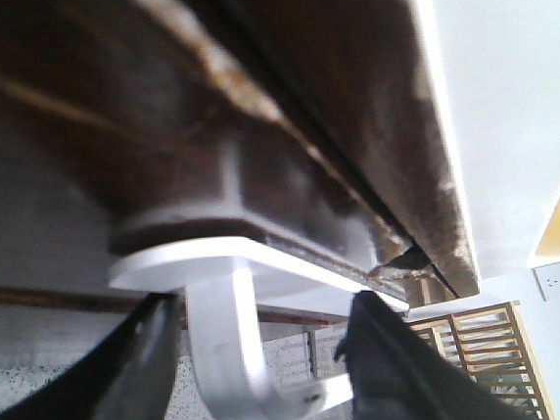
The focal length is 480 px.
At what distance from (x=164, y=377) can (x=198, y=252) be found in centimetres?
2.5

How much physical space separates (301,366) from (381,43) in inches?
22.68

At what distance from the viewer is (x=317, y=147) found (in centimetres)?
6.7

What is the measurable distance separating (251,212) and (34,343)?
4.65 inches

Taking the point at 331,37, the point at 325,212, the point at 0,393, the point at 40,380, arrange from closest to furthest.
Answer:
the point at 331,37, the point at 325,212, the point at 0,393, the point at 40,380

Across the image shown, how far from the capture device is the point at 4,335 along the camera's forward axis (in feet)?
0.457

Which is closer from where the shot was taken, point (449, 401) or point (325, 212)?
point (449, 401)

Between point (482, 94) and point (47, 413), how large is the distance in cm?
7.6

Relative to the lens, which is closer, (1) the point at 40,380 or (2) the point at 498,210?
(2) the point at 498,210

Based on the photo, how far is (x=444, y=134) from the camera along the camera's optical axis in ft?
0.237

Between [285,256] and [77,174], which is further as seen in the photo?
[285,256]

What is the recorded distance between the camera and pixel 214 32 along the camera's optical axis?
0.138ft

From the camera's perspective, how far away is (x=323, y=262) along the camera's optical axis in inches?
5.19

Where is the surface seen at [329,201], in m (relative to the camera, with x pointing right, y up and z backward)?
(0.009, 0.002, -0.088)

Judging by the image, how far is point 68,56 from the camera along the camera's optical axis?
0.134 feet

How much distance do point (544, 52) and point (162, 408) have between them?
0.283ft

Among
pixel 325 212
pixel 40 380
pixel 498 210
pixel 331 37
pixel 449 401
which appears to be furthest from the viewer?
pixel 40 380

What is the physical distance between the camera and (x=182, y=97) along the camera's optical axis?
49 mm

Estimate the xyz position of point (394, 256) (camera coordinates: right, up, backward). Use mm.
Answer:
(35, -14, -151)

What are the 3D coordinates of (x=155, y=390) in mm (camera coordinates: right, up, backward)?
(-22, -31, -86)

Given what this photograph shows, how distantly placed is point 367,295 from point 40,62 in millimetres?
87

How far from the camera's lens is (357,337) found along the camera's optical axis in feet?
0.352

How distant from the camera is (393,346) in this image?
8.9 cm
